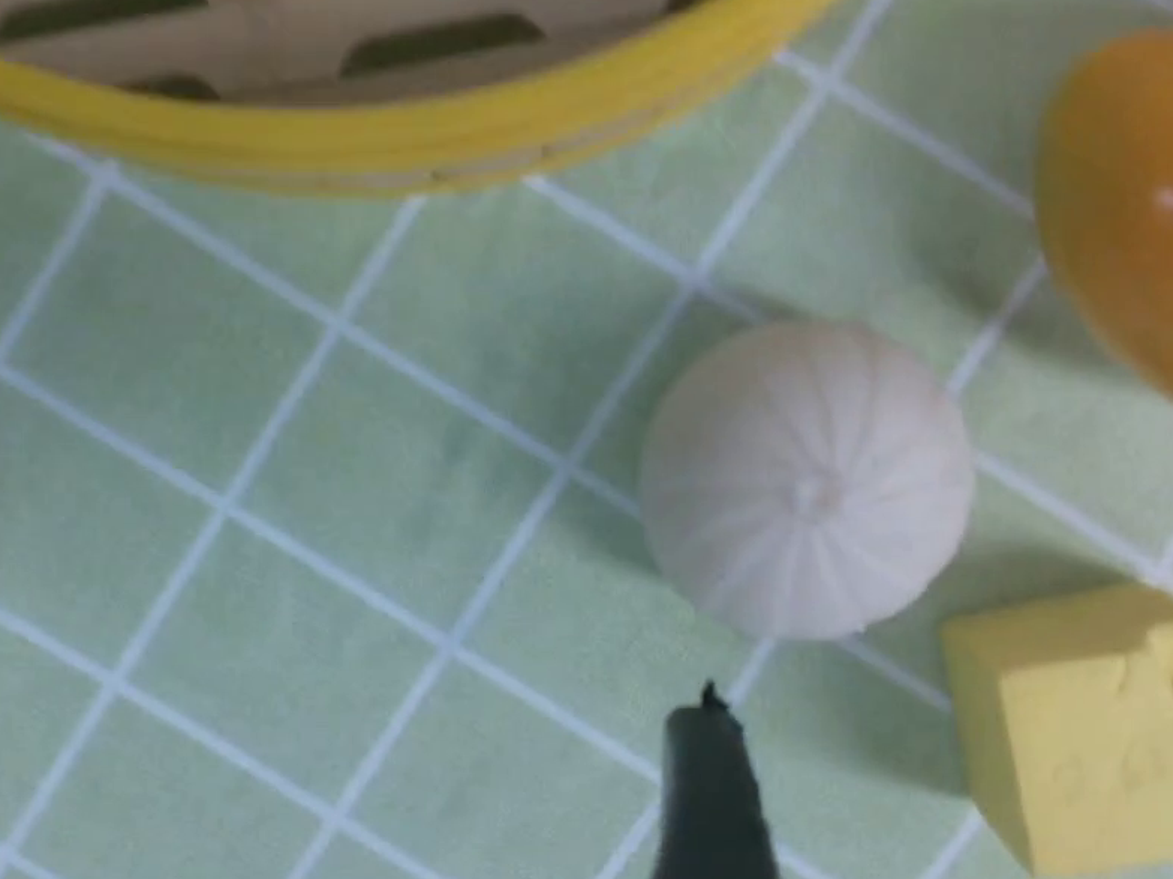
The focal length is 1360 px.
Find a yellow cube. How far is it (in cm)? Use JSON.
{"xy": [1101, 725], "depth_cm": 20.5}
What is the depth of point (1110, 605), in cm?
22.4
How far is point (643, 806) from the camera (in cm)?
24.6
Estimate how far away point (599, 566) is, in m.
0.241
